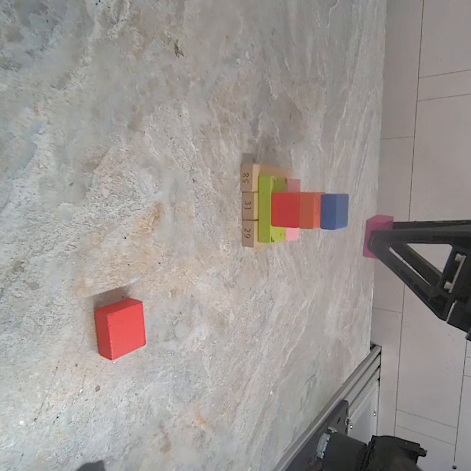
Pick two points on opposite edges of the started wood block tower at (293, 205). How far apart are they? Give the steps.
Real size: about 10.1 cm
Edges: (241, 205), (347, 205)
Apparent size = 347 - 241 = 106 px
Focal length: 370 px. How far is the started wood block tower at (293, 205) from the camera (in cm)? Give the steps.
Depth = focal length * real size / apparent size = 370 * 10.1 / 106 = 35.3 cm
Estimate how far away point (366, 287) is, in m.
0.73
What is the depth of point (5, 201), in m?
0.20
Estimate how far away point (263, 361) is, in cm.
43.6
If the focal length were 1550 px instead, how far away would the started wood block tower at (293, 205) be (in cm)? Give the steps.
Depth = focal length * real size / apparent size = 1550 * 10.1 / 106 = 147.7 cm
